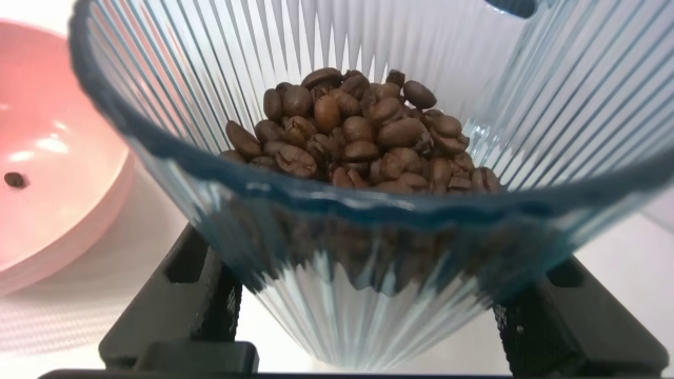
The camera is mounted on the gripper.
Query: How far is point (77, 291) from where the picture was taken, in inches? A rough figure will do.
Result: approximately 7 inches
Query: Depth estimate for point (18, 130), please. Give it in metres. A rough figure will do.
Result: approximately 0.21 metres
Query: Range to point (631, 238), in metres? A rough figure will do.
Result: approximately 0.34 metres
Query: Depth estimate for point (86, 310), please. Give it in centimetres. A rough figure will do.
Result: approximately 19 centimetres
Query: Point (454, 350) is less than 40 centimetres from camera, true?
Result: yes
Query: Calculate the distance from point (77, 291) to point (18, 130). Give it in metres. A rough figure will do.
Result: approximately 0.11 metres
